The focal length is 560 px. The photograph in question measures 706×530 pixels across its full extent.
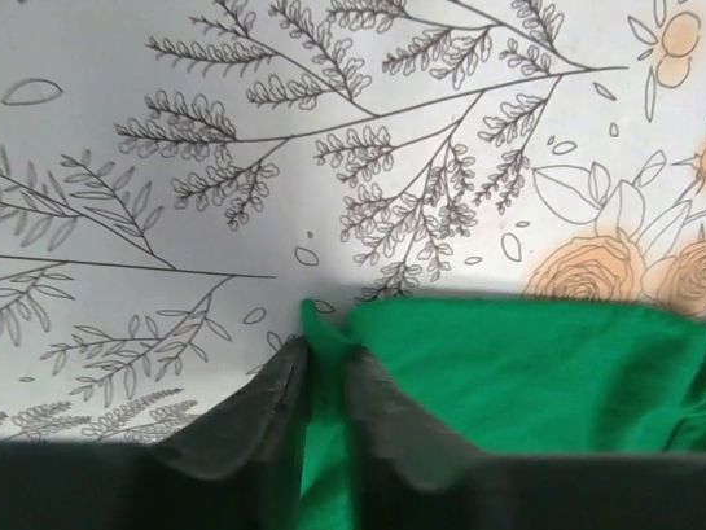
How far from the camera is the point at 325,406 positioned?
0.150 meters

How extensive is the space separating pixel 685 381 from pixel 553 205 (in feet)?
0.243

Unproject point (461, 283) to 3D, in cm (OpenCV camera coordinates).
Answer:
(3.0, 0.5, 15.4)

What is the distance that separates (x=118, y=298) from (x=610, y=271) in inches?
5.35

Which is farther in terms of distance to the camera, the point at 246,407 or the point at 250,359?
the point at 250,359

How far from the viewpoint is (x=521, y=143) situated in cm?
14.2

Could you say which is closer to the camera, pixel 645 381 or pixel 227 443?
pixel 227 443

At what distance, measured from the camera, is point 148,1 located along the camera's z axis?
0.111m

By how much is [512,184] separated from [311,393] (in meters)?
0.076

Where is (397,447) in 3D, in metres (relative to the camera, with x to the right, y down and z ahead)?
(0.006, 0.025, 0.077)

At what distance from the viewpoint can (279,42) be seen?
0.120m

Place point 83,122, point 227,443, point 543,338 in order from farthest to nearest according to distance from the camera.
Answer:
point 543,338, point 83,122, point 227,443

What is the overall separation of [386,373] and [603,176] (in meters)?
0.084

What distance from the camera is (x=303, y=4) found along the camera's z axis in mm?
118

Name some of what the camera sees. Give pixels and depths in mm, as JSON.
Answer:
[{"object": "shirt", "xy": [584, 371], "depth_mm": 172}]

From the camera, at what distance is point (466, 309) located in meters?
0.154

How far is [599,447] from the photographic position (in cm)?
18.1

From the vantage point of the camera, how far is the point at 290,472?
0.101 m
